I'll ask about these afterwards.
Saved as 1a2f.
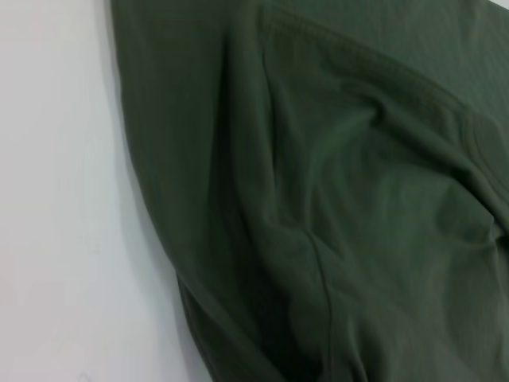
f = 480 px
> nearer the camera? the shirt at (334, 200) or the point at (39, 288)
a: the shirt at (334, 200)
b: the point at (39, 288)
b: the point at (39, 288)
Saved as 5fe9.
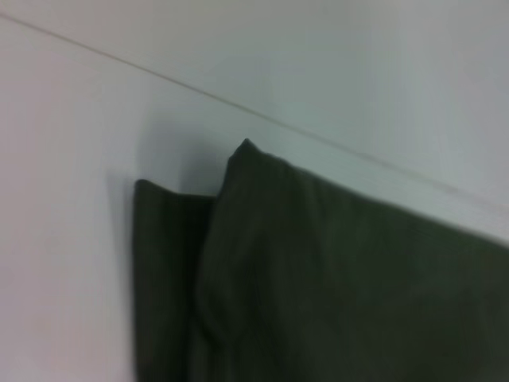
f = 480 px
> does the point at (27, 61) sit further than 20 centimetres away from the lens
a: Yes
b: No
a: Yes
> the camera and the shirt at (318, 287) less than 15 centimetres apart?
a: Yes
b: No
b: No
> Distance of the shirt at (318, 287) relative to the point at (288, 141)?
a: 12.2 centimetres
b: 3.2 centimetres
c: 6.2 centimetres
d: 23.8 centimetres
a: 12.2 centimetres
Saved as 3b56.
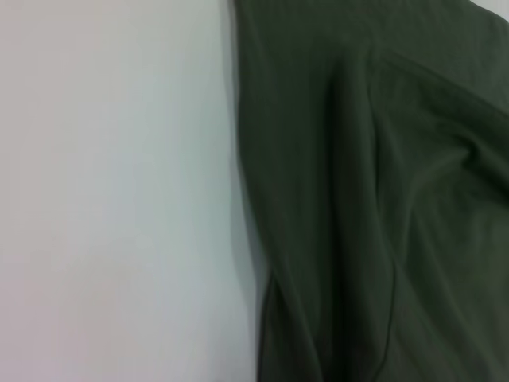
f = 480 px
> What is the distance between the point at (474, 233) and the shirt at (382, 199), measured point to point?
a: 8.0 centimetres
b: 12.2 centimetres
a: 8.0 centimetres
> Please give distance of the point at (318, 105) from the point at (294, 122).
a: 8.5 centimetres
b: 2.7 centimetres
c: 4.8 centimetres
b: 2.7 centimetres
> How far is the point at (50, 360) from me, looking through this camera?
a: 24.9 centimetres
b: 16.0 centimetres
b: 16.0 centimetres
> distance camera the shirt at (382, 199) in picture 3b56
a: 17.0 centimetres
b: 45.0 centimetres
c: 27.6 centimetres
c: 27.6 centimetres
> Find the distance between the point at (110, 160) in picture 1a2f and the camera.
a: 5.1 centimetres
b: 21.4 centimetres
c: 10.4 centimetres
b: 21.4 centimetres
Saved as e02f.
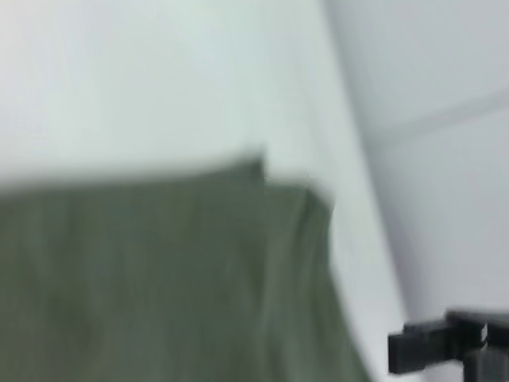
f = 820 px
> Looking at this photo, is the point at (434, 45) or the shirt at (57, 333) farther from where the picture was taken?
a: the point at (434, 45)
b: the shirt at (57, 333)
a: the point at (434, 45)
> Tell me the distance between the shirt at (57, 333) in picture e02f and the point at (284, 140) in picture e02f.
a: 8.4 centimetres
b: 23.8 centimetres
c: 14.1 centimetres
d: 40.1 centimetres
d: 40.1 centimetres
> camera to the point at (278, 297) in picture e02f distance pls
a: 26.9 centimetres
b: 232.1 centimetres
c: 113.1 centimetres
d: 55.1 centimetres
d: 55.1 centimetres
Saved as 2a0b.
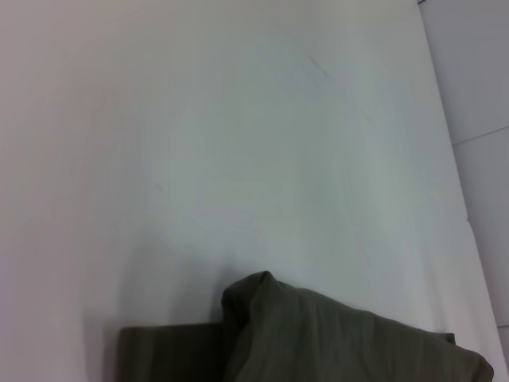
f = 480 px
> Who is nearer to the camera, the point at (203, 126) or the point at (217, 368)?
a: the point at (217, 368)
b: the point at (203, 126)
a: the point at (217, 368)
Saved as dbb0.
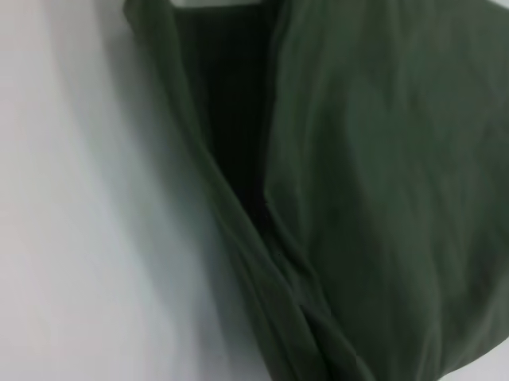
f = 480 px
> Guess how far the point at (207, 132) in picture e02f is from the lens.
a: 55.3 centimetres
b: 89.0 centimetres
a: 55.3 centimetres
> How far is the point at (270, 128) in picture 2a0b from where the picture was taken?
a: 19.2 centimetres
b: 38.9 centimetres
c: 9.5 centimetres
b: 38.9 centimetres
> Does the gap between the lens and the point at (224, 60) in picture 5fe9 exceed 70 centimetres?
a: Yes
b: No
b: No
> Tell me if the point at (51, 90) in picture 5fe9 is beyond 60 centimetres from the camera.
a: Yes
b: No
b: No
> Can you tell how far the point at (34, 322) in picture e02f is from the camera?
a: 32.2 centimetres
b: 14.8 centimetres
a: 32.2 centimetres
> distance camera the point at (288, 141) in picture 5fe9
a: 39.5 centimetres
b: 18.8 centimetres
a: 39.5 centimetres
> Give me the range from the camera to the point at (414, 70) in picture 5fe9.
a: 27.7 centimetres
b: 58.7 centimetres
b: 58.7 centimetres
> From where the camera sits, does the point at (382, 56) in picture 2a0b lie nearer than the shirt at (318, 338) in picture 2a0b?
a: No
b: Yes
a: No
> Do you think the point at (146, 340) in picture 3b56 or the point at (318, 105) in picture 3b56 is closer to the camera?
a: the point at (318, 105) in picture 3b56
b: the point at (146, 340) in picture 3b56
b: the point at (146, 340) in picture 3b56
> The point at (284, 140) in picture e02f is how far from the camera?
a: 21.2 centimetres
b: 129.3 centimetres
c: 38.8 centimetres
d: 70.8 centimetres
d: 70.8 centimetres
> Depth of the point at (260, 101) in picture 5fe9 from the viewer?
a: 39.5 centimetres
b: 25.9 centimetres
a: 39.5 centimetres
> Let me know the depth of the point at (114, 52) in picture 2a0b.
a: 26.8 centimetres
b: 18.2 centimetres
a: 26.8 centimetres
